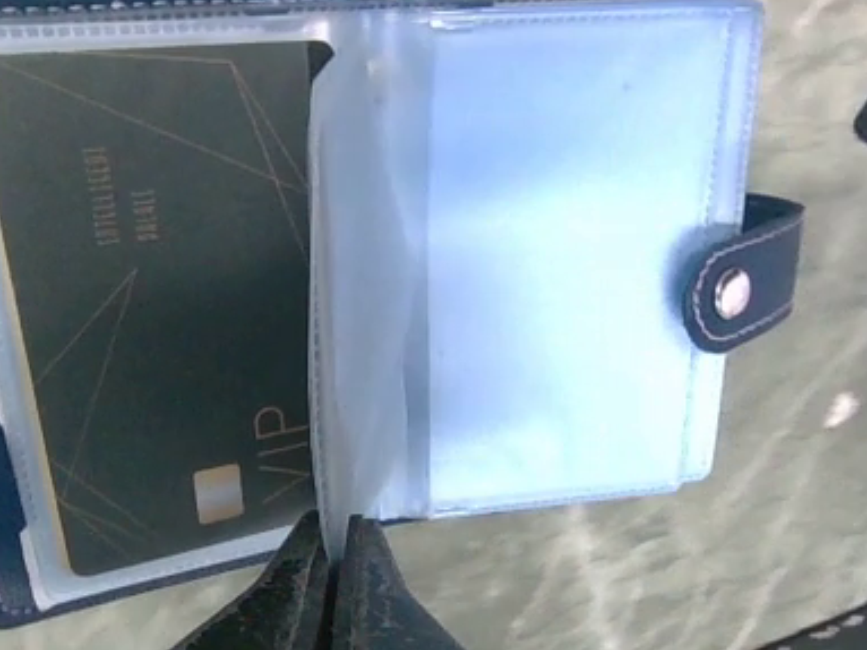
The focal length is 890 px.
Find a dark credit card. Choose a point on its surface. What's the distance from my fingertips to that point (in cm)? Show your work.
Where the fingertips would meet: at (387, 541), depth ~ 14.9 cm
Dark credit card: at (148, 168), depth ~ 13.6 cm
Ahead = object depth - fingertip depth = 13.6 - 14.9 = -1.3 cm
Right of the fingertips ~ -3.7 cm
Down from the fingertips ~ -5.9 cm
Straight-line distance = sqrt(ahead**2 + right**2 + down**2) = sqrt((-1.3)**2 + (-3.7)**2 + (-5.9)**2) = 7.1 cm
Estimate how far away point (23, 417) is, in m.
0.142
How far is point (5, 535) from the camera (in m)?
0.149
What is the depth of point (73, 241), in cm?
13.5
